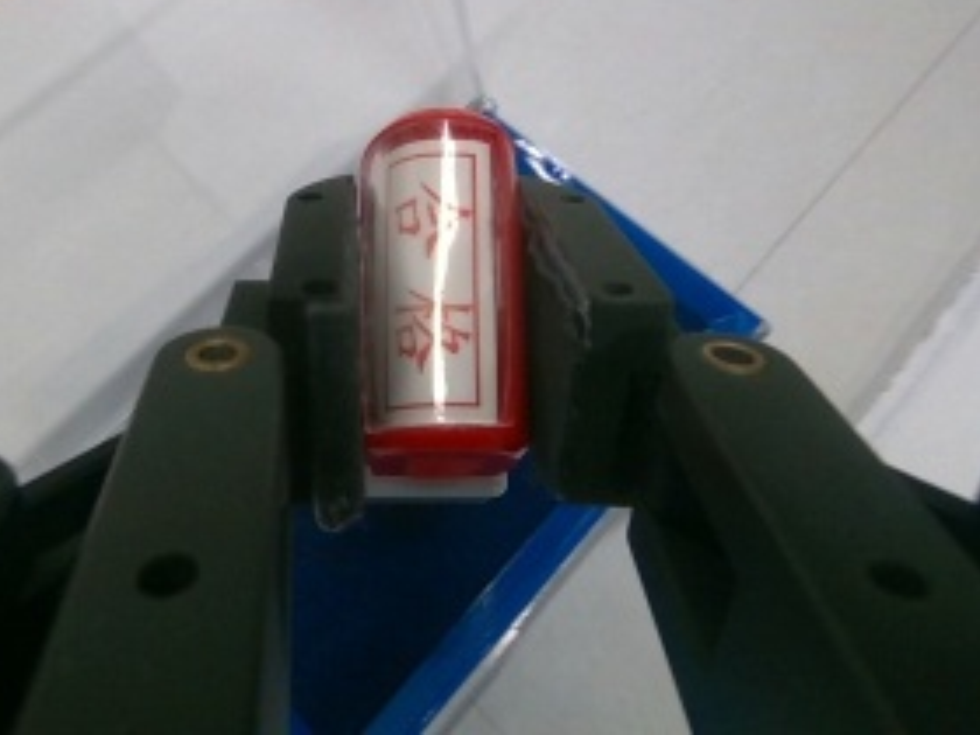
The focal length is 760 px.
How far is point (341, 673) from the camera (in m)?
0.14
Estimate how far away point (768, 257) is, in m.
0.19
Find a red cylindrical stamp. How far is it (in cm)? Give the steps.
Pixel: (439, 204)
Opposite edges: (436, 110), (447, 477)
Size in pixels = sqrt((447 - 436)^2 + (477 - 110)^2) = 367 px
Actual size ≈ 5.1 cm
Depth = focal length * actual size / size in pixels = 760 * 5.1 / 367 = 10.6 cm
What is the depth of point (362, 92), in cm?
20.5
